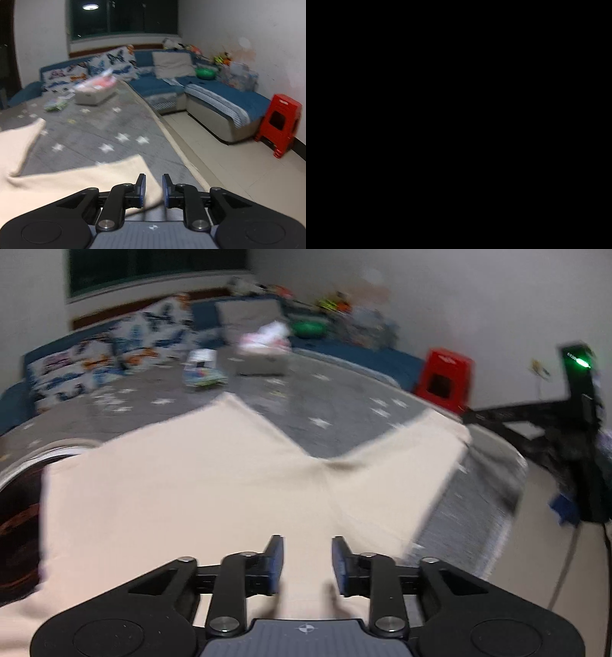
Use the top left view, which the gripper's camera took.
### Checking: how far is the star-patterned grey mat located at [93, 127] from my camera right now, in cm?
approx. 32.3 cm

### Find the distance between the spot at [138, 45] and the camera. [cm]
approx. 233.4 cm

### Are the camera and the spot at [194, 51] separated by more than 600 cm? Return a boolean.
false

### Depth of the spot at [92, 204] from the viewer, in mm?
approx. 71 mm

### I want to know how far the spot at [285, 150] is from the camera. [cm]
approx. 121.9 cm

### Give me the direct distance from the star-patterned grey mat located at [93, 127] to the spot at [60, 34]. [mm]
approx. 2124 mm

